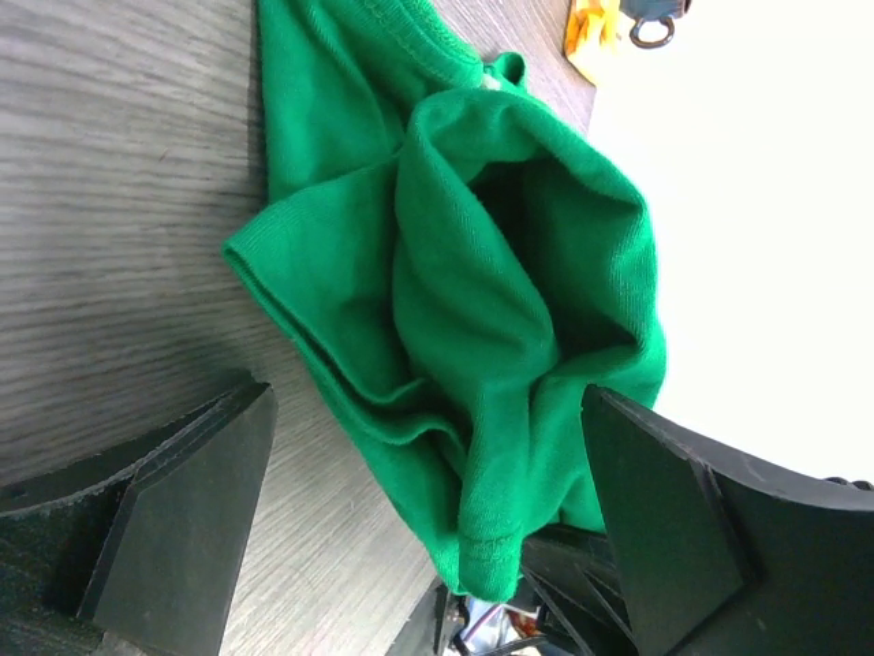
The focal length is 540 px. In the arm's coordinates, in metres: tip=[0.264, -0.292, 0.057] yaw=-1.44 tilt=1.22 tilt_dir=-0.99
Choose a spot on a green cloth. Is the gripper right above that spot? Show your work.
Green cloth: at (447, 252)
Going straight down, the gripper lands at: (426, 396)
Offset right in the image ~ 0.001 m
Offset up in the image ~ 0.042 m
Image right, in the arm's axes = (cos(yaw), sin(yaw)) = (cos(-1.44), sin(-1.44)) = (0.130, -0.991)
Image up, in the arm's axes = (-sin(yaw), cos(yaw)) = (0.991, 0.130)
Move = offset right * image right + offset up * image up = 0.001 * (0.130, -0.991) + 0.042 * (0.991, 0.130) = (0.042, 0.004) m
Goal = tip + move = (0.264, -0.292) + (0.042, 0.004) = (0.306, -0.288) m
Length of the move = sqrt(0.042**2 + 0.004**2) = 0.042 m
Lined up (within 0.02 m)? 0.042 >= 0.02, so no
